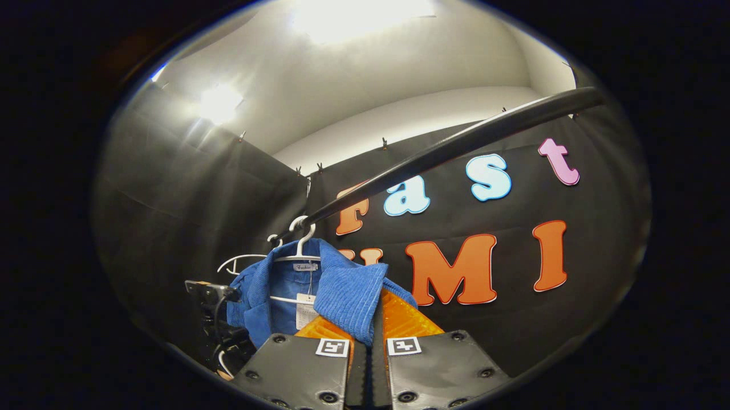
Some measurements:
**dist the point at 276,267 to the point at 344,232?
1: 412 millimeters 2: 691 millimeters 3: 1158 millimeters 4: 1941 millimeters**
2

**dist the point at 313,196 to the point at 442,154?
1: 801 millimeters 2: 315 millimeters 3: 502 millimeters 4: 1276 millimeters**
4

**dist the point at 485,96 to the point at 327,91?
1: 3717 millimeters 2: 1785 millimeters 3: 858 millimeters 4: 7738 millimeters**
2

